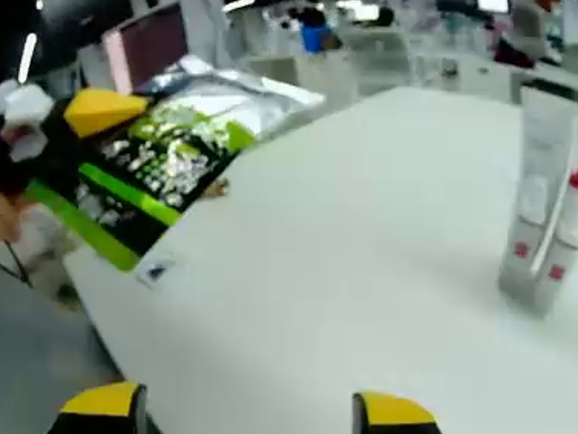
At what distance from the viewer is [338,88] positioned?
8.746ft

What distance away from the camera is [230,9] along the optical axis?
4.373 metres

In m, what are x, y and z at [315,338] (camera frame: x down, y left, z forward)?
(0.106, -0.025, 0.272)

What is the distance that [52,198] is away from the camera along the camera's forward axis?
0.150 meters

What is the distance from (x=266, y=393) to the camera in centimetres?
22.9

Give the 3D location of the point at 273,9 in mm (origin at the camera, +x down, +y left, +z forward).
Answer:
(-3278, 131, 4387)

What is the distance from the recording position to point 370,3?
4.289 meters

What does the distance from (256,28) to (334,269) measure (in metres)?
5.081

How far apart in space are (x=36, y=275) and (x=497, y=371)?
5.505ft

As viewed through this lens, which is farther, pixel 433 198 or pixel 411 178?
pixel 411 178

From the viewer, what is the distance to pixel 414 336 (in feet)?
0.840

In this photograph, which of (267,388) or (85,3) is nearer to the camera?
(267,388)

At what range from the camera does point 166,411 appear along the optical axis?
0.217m

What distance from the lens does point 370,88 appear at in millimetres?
1965

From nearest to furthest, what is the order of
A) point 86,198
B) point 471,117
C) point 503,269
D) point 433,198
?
point 86,198 < point 503,269 < point 433,198 < point 471,117

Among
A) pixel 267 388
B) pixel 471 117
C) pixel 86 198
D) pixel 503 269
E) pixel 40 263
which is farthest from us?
pixel 40 263

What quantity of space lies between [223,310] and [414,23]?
17.657 feet

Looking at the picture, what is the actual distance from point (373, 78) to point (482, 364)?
201.5 centimetres

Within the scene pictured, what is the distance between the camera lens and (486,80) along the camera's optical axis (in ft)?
6.055

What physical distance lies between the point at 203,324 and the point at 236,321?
0.113ft

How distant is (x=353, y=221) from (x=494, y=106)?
787mm

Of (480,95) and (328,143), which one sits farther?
(480,95)

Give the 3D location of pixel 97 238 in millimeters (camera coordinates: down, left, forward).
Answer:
(9, 90, 135)
